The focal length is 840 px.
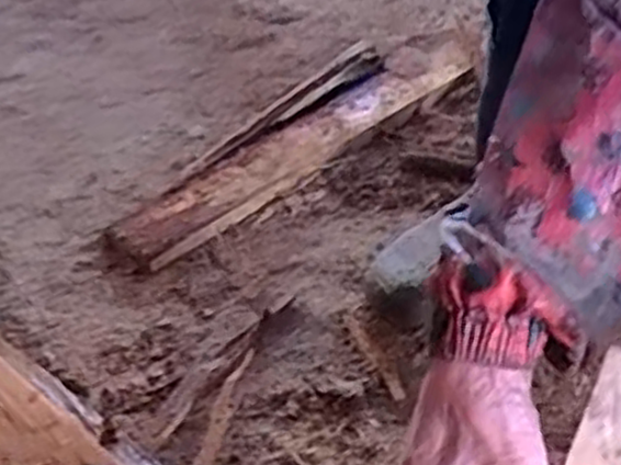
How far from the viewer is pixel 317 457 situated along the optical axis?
572mm

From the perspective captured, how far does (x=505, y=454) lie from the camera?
0.343 metres

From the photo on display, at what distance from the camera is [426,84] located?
3.083ft

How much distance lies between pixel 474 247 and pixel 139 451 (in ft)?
1.028

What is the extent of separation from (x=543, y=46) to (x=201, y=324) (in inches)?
16.35

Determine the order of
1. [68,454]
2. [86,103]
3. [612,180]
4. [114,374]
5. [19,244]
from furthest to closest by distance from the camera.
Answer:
[86,103], [19,244], [114,374], [68,454], [612,180]

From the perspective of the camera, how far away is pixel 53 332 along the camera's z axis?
716 mm

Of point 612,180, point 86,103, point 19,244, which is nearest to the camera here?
point 612,180

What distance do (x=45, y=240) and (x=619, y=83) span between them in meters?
0.624

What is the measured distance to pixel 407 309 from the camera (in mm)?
647

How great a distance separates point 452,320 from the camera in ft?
1.188

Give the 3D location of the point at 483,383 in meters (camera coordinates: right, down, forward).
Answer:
(0.075, 0.066, 0.354)

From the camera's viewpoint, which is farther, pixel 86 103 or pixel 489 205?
pixel 86 103

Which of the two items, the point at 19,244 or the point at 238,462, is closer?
the point at 238,462

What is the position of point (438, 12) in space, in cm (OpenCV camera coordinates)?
(17.2, -28.8, 112.3)

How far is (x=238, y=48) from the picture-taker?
109.5 centimetres

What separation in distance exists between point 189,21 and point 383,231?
1.858 ft

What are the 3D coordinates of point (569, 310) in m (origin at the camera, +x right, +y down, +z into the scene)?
(0.113, 0.034, 0.352)

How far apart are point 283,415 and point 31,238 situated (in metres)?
0.364

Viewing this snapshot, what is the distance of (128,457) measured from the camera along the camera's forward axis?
554 millimetres

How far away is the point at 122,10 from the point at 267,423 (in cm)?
83.2

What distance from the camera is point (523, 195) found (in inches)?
14.27

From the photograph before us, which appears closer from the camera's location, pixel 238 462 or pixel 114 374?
pixel 238 462
